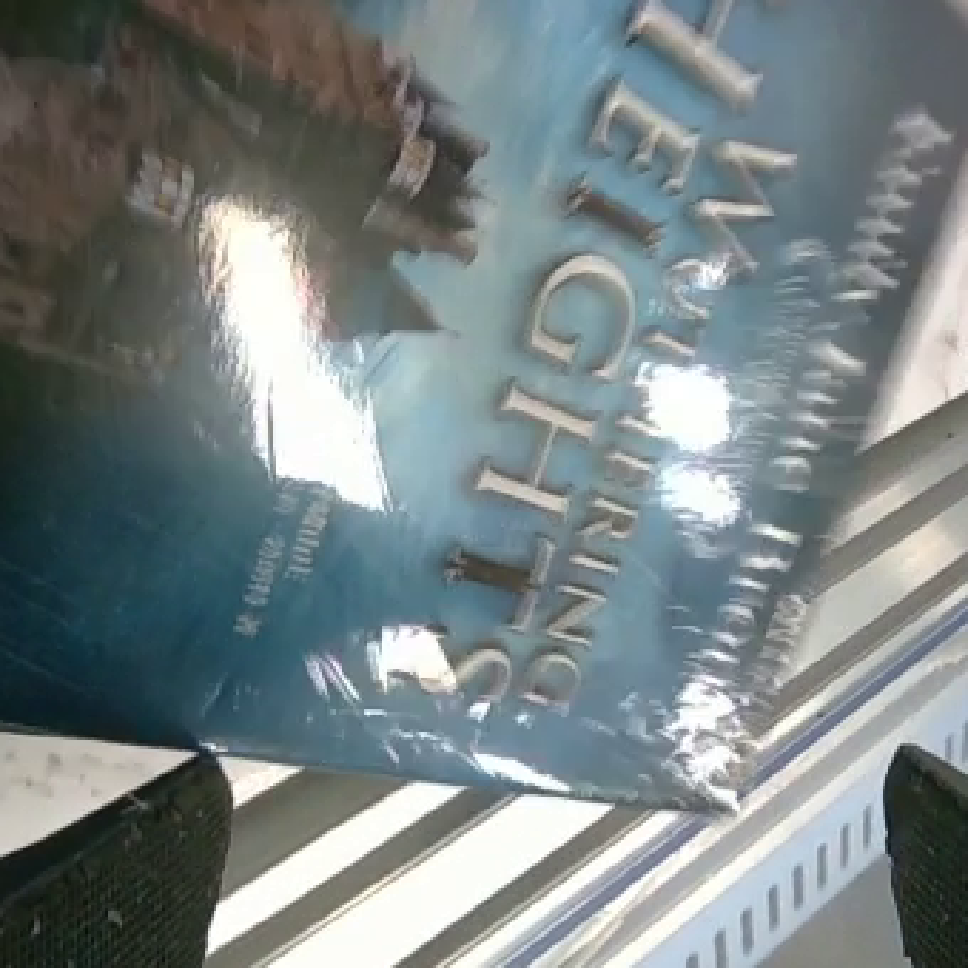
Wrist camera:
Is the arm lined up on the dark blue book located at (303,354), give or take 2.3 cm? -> nope
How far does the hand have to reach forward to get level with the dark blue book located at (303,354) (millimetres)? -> approx. 35 mm
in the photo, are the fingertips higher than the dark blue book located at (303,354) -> nope
